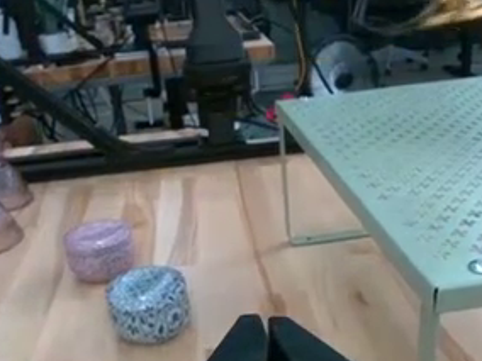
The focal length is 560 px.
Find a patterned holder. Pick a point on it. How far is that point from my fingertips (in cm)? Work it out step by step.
Where the fingertips would meet: at (276, 344), depth ≈ 10.9 cm
Patterned holder: at (148, 290), depth ≈ 40.2 cm
Ahead = object depth - fingertip depth = 40.2 - 10.9 = 29.3 cm
Right of the fingertips ≈ -6.4 cm
Down from the fingertips ≈ 1.1 cm
Total distance = √(ahead² + right² + down²) = √(29.3² + (-6.4)² + 1.1²) = 30.0 cm
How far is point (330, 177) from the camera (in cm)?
33.4
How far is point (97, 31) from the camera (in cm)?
194.7
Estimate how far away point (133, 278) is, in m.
0.42
